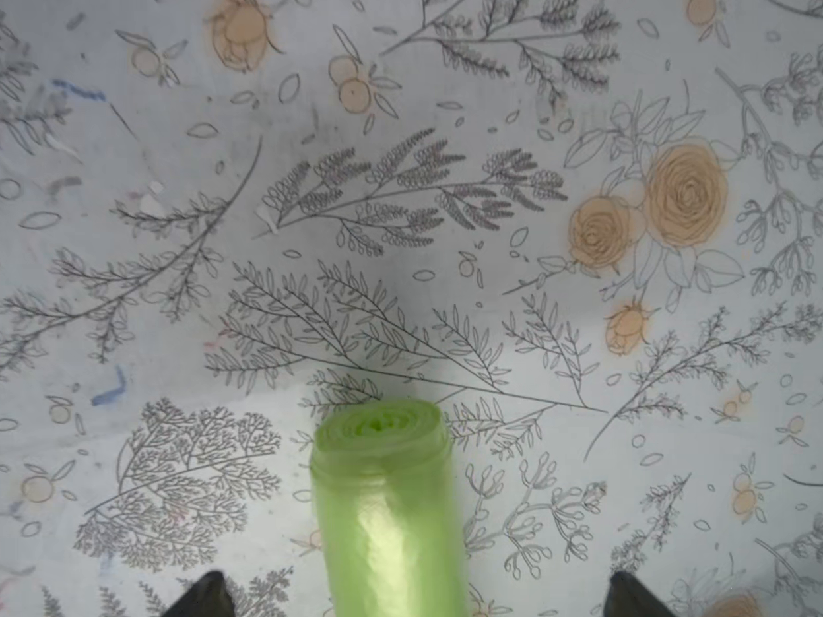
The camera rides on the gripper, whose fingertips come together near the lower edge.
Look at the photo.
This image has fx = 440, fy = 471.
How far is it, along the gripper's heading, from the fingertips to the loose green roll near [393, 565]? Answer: 2.6cm
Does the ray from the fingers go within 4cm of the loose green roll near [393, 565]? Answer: Yes
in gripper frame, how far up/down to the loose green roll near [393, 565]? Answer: 2.4cm down
